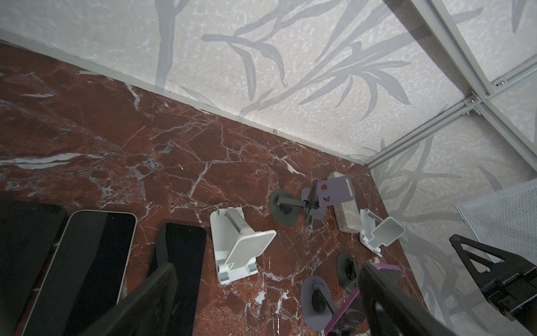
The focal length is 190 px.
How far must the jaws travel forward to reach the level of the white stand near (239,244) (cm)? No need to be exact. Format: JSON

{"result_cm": 12}

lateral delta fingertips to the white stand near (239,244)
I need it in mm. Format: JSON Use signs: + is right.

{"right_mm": -37}

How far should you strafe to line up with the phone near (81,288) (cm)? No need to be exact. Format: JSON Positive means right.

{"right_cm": -21}

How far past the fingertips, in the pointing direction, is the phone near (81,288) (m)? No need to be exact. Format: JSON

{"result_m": 0.07}

